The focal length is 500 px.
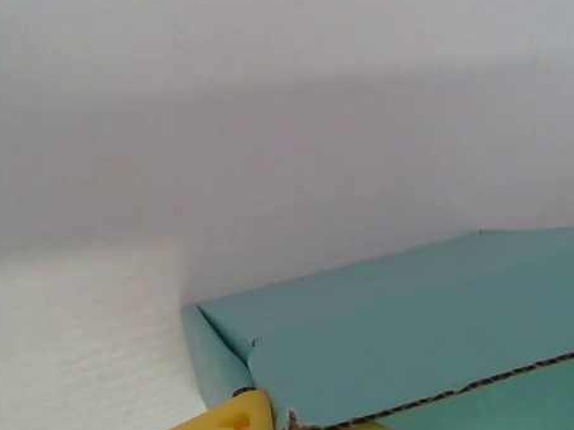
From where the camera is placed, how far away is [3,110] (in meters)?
0.19

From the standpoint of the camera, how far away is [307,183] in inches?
8.71

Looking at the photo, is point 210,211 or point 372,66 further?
point 372,66

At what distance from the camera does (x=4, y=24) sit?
190mm

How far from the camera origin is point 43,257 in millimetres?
187

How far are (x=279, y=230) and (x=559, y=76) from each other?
0.576ft

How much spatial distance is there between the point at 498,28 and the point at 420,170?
3.50 inches

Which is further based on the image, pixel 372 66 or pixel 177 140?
pixel 372 66

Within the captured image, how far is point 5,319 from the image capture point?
0.18 metres

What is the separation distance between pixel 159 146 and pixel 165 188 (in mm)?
17

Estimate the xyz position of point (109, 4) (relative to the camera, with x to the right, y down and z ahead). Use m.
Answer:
(-0.073, -0.086, 0.203)

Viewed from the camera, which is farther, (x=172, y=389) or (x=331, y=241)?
(x=331, y=241)

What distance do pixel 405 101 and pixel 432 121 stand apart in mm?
17

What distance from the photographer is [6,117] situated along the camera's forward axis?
0.19 meters

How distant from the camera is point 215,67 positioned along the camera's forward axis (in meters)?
0.21

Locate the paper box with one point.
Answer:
[463,337]

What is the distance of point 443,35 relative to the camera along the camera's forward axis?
0.25 meters

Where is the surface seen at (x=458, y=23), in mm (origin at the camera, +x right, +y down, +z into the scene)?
(85, -95, 252)
